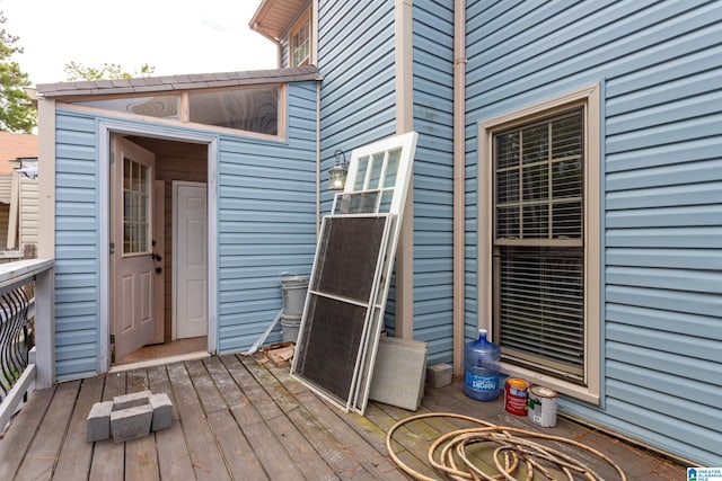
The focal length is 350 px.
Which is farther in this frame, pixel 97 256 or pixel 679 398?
pixel 97 256

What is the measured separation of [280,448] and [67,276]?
7.54 ft

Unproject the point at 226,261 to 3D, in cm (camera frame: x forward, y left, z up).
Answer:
(344, 134, -21)

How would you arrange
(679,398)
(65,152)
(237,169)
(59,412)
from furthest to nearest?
(237,169), (65,152), (59,412), (679,398)

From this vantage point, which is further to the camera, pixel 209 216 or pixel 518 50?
pixel 209 216

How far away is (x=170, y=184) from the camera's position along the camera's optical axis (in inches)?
166

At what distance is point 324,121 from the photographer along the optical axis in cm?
389

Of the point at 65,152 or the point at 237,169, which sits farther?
the point at 237,169

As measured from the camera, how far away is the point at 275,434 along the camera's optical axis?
6.64ft

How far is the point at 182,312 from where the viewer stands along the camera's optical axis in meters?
4.29

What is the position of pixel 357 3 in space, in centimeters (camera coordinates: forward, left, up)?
(340, 4, 233)

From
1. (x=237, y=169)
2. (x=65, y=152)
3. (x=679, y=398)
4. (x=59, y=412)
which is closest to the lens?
(x=679, y=398)

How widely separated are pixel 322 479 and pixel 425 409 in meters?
0.97

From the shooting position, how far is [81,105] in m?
2.87

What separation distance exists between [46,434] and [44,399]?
607mm

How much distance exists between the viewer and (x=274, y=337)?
3.75 metres

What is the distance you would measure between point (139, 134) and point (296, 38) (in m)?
3.33

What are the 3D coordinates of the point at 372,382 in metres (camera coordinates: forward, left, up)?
(2.52, -0.09, -1.03)

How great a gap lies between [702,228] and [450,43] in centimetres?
233

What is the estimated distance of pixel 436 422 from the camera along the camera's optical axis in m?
2.18

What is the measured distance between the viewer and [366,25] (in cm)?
324

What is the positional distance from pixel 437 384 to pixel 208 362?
2104 millimetres

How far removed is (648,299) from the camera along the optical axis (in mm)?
1927
